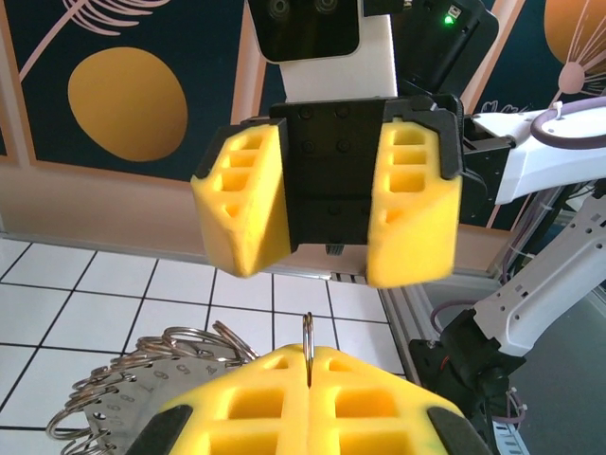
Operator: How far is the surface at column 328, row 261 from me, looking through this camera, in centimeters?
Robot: 77.4
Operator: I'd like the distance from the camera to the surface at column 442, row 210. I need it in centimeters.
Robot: 10.7
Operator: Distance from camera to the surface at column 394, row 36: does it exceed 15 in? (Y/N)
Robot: N
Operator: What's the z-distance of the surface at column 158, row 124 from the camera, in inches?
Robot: 23.6
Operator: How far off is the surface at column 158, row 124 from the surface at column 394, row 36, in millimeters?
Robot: 487
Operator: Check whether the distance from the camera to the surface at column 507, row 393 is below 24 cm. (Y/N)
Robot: N
